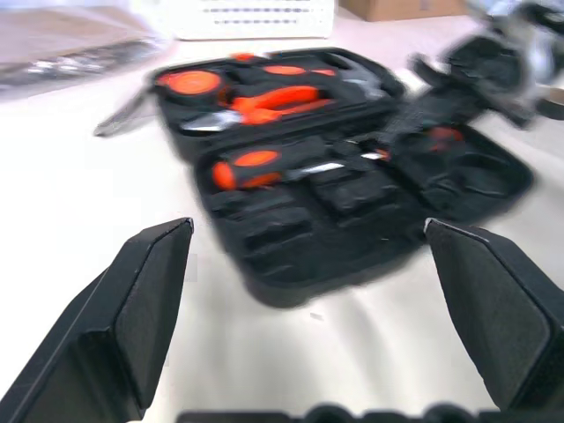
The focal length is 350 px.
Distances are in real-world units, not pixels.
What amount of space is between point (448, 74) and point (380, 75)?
0.126 m

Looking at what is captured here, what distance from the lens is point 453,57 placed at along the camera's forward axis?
0.817 feet

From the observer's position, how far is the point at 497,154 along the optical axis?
11.14 inches

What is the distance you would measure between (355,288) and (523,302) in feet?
0.491

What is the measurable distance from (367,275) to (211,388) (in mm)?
107

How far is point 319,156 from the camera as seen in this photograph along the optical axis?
269 mm

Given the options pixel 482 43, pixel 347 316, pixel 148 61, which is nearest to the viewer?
pixel 347 316

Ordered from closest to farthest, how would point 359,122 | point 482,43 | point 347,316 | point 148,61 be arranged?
point 347,316, point 482,43, point 359,122, point 148,61

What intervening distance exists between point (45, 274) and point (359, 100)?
0.971 ft

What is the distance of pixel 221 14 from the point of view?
18.42 inches

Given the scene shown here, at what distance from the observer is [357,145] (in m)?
0.286

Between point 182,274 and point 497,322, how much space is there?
0.076 m

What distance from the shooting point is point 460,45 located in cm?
24.6

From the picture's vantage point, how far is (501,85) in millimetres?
247

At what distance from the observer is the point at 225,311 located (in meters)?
0.192

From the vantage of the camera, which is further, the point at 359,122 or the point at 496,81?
the point at 359,122

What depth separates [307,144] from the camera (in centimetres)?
27.2

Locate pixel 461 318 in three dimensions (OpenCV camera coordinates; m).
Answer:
(0.045, 0.026, 0.085)

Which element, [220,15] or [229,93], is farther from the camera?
[220,15]

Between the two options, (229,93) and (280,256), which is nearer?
(280,256)

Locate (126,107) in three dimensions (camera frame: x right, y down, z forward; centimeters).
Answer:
(-14.4, -10.0, 32.0)

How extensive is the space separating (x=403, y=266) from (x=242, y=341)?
11.4 centimetres

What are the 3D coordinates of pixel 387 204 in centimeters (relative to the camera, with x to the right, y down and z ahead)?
(7.6, -0.7, 24.7)
